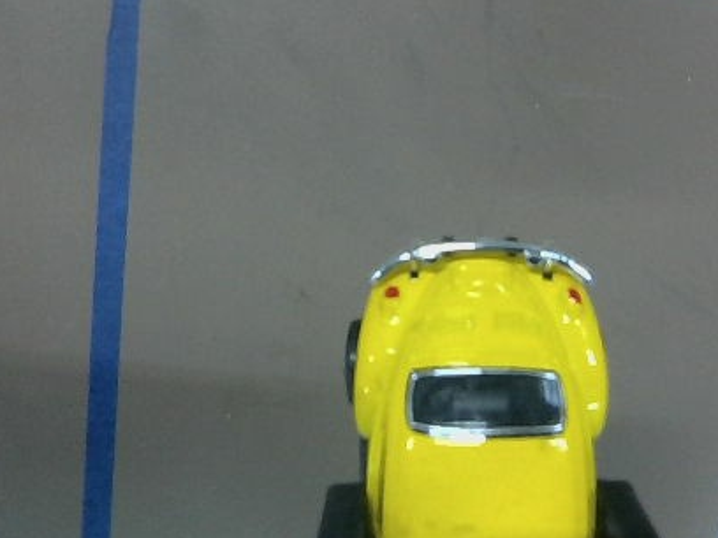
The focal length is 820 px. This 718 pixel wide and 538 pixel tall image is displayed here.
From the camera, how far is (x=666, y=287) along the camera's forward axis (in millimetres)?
290

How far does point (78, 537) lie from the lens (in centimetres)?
30.7

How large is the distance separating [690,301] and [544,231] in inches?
2.39

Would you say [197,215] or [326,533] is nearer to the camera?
[326,533]

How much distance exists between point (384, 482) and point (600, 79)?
0.183 m

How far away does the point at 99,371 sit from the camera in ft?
0.967

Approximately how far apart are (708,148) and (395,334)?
7.07 inches

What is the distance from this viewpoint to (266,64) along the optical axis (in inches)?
10.79

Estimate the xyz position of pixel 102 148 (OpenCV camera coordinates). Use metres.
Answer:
(-0.085, -0.040, 0.279)

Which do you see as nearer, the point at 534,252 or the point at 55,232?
the point at 534,252

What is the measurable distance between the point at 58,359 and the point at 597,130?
203mm

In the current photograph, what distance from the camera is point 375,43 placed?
27.3 centimetres

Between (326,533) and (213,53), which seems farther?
(213,53)

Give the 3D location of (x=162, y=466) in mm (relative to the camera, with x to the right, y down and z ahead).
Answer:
(-70, 71, 302)

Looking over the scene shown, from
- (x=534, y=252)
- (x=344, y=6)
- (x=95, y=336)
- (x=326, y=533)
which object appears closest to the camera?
(x=326, y=533)

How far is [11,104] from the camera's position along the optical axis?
0.277 m

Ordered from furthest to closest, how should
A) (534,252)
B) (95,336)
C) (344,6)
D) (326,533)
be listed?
(95,336)
(344,6)
(534,252)
(326,533)

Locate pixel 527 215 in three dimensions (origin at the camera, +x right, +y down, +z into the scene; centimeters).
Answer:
(5.9, -1.9, 28.4)

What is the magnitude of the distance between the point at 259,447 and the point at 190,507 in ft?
0.110

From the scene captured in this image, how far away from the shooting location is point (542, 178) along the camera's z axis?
28.2 cm

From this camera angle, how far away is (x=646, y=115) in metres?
0.277

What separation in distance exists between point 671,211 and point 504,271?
0.513 ft

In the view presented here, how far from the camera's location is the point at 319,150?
280 mm
